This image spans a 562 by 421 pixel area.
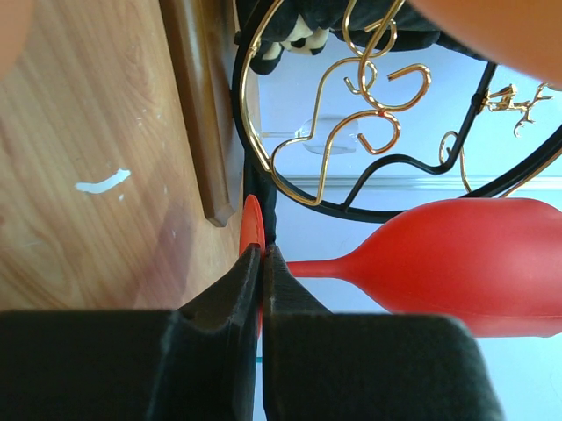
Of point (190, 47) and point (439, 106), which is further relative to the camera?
point (439, 106)

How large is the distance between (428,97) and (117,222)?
2.600 feet

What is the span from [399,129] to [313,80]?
552mm

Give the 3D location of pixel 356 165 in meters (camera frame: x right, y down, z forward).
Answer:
(0.208, -0.115, 0.916)

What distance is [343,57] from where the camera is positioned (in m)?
0.689

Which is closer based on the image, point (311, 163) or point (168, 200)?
point (168, 200)

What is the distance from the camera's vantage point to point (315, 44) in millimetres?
492

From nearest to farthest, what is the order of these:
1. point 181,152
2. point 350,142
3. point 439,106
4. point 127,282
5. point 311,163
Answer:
point 127,282 → point 181,152 → point 350,142 → point 439,106 → point 311,163

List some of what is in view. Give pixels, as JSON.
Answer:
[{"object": "empty red wine glass", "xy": [466, 263]}, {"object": "wine glass rack", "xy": [239, 95]}]

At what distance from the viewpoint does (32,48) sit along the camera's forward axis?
7.9 cm

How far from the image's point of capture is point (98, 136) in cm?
10.7

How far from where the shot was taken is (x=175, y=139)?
0.181m

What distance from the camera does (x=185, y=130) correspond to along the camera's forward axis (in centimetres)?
20.1

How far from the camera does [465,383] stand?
0.030 meters

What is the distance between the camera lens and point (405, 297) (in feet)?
0.565

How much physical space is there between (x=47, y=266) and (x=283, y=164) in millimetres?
843

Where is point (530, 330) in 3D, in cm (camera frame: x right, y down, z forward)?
(12.7, 6.2, 17.1)

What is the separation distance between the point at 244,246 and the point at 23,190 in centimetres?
9.8
